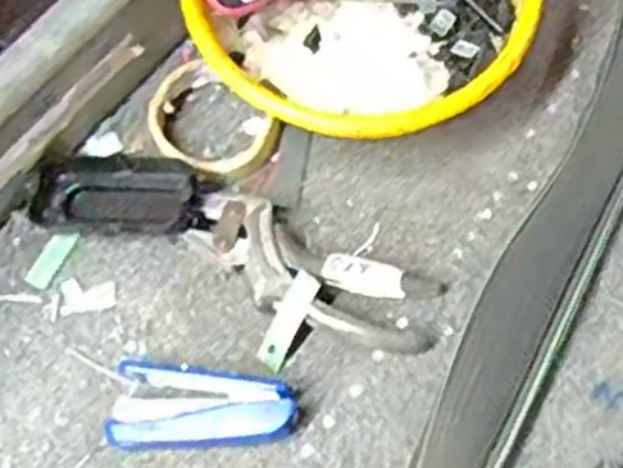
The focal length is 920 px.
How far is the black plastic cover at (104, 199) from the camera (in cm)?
61.2
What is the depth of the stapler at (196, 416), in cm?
56.1
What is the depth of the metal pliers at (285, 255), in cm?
59.0
